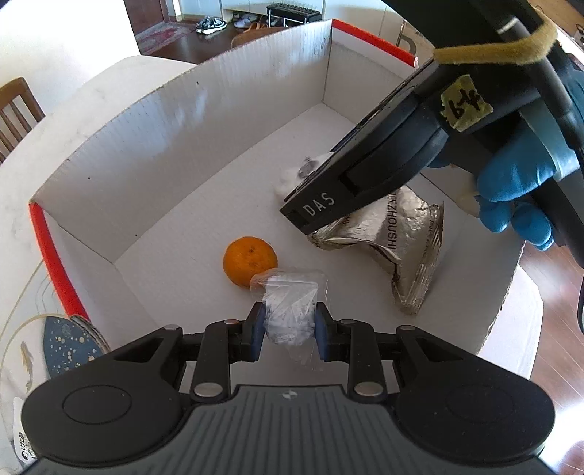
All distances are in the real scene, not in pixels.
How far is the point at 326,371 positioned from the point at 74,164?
0.663 feet

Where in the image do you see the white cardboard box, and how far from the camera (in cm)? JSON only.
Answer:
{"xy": [204, 121], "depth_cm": 18.0}

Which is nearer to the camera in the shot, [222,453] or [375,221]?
[222,453]

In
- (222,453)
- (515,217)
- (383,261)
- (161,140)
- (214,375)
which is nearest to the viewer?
(222,453)

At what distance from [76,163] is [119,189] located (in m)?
0.04

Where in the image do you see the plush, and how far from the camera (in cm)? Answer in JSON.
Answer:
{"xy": [288, 179], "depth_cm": 21.7}

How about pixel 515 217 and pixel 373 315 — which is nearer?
pixel 515 217

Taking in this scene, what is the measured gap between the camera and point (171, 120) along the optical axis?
15.8 cm

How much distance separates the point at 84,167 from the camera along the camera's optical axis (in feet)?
0.40

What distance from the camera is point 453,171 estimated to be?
0.21m

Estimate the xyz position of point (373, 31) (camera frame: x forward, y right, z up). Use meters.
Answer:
(1.163, 0.462, 1.220)

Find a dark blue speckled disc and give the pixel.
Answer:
(65,346)

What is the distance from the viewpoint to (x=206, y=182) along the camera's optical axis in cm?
21.5

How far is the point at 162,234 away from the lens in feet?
0.64

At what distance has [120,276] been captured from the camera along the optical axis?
17.8 cm

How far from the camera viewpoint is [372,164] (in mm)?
86

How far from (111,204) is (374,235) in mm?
177

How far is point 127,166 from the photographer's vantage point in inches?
6.01

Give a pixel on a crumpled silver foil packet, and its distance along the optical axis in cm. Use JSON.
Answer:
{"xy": [397, 249], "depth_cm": 16.7}

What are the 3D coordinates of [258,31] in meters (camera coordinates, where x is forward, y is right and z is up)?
(0.296, -0.047, 0.297)

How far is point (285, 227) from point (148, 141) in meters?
0.12
